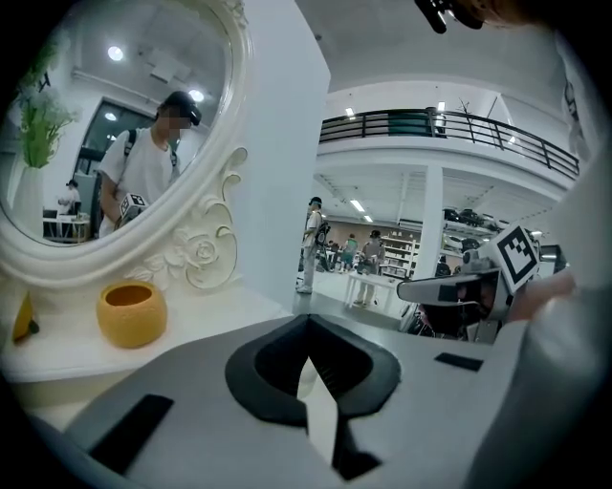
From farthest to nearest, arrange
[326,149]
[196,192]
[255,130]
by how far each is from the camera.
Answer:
[326,149]
[255,130]
[196,192]

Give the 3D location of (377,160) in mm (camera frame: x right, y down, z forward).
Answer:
(1159, -1383, 2057)

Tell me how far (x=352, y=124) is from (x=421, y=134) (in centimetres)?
138.5

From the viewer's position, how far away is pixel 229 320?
0.210m

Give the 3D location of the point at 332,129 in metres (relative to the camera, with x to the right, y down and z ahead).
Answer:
(0.553, -2.531, 2.656)

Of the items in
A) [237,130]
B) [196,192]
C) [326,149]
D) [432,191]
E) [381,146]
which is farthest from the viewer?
[326,149]

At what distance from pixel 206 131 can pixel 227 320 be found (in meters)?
0.352

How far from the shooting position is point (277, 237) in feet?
1.608

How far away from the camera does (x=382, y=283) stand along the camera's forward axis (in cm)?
223.2

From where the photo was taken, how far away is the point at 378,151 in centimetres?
202.9

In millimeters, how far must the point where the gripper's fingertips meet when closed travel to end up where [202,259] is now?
239

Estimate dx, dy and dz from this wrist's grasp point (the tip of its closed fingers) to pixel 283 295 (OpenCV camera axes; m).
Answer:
(-0.105, 0.158, 0.459)

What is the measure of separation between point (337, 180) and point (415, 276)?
3059 mm

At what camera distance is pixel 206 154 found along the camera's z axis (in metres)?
0.202

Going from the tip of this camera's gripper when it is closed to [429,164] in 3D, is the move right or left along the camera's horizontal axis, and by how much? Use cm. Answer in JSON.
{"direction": "right", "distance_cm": 188.2}

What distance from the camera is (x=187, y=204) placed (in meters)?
0.199

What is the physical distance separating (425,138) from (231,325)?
307.6cm

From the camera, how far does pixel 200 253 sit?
9.09 inches

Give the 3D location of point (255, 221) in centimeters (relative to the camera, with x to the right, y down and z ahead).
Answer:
(-14.8, -6.7, 39.9)

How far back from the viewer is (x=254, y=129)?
0.322 m

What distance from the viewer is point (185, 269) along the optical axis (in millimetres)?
216

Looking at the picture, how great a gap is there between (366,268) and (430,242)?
1192 millimetres

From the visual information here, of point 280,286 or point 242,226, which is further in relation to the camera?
point 280,286

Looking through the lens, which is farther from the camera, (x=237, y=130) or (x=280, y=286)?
(x=280, y=286)

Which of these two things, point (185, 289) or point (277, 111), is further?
point (277, 111)

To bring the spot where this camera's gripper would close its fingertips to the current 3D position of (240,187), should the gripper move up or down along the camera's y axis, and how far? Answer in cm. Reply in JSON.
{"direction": "up", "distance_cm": 19.9}

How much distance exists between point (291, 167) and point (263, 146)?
14.0cm
